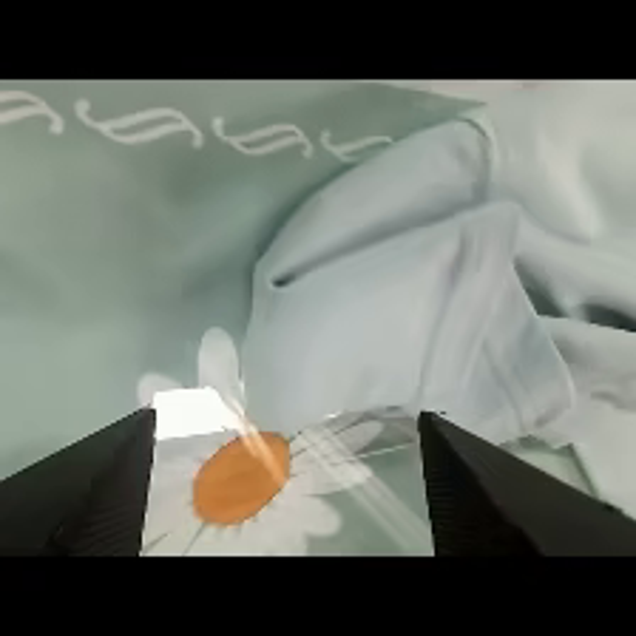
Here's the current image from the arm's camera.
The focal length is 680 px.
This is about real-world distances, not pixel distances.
pixel x=322, y=132 to pixel x=225, y=146 straight line = 3.1 cm
measured depth of pixel x=225, y=146 = 18.3 cm
camera-to-pixel x=154, y=143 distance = 17.1 cm
depth to pixel x=606, y=180 = 28.1 cm
d(pixel x=100, y=325, pixel x=606, y=180) = 21.3 cm
